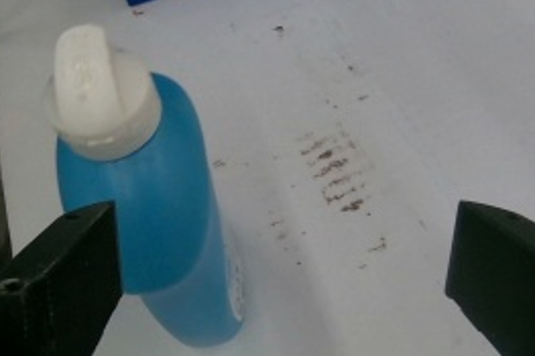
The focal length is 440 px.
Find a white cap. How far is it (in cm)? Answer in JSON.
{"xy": [102, 98], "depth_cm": 12.0}
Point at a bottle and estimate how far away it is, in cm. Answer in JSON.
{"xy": [131, 161], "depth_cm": 13.2}
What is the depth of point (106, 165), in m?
0.132
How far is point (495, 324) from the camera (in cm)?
8.6
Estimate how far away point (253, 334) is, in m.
0.276
